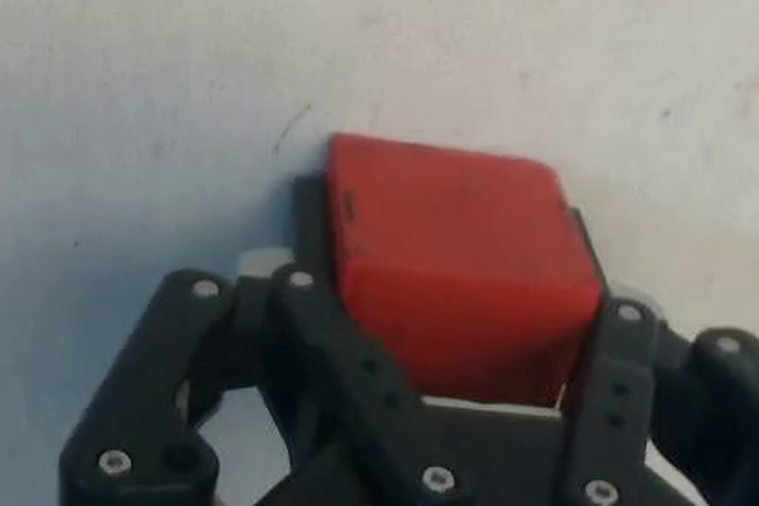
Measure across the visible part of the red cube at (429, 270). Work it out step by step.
Physical size ≈ 4.8 cm
Opposite edges: (334, 257), (601, 294)
Size in the image = sqrt((601 - 334)^2 + (294 - 257)^2) = 270 px
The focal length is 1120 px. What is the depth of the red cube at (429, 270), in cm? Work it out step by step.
Depth = focal length * physical size / size in the image = 1120 * 4.8 / 270 = 19.9 cm
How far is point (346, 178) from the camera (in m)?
0.229
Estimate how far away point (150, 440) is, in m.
0.164
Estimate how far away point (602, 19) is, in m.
0.231
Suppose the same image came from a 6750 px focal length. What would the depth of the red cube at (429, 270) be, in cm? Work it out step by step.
Depth = focal length * physical size / size in the image = 6750 * 4.8 / 270 = 120.0 cm
